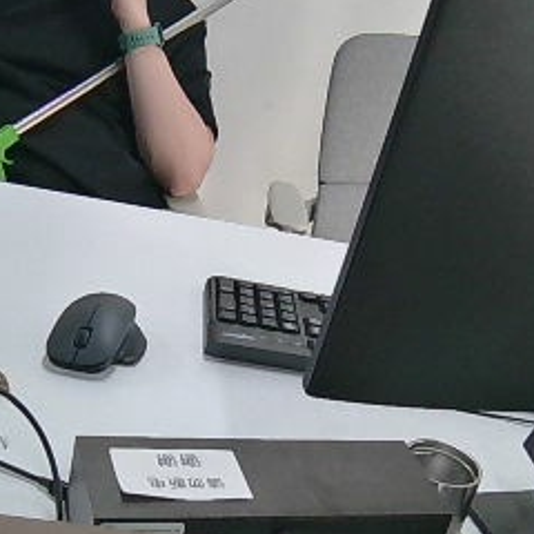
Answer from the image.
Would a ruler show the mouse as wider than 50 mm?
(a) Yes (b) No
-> (a)
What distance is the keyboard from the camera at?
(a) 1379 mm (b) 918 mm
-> (b)
